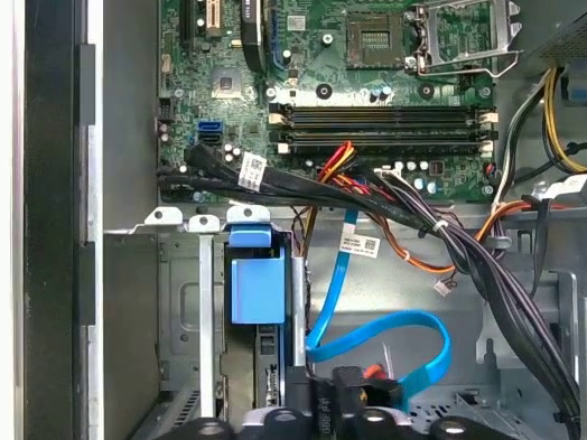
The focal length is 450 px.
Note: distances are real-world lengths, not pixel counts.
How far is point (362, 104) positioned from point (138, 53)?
0.511 ft

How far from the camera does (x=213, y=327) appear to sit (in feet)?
0.60

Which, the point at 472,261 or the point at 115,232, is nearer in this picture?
the point at 115,232

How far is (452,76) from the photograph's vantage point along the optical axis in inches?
12.74

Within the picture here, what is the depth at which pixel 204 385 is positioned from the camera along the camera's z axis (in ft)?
0.60

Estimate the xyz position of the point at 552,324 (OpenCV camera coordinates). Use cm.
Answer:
(18.9, 7.6, 32.2)

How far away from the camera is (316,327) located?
0.26 meters

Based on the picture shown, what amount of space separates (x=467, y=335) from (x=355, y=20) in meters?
0.25

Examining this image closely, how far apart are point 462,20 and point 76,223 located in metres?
0.30

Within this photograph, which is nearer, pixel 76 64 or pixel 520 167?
pixel 76 64

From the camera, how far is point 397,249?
30.9 centimetres

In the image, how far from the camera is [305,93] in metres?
0.32

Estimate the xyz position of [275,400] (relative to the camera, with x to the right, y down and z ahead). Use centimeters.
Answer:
(-0.8, 7.5, 18.4)

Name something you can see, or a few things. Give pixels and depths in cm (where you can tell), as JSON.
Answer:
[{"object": "motherboard", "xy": [363, 44], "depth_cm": 32.3}, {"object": "looping blue disk wire", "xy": [382, 324]}]

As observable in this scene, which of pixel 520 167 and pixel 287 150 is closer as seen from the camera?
pixel 287 150

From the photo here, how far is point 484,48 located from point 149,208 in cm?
26.4

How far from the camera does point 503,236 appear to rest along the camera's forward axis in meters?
0.30

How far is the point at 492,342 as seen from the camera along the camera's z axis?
0.28 meters
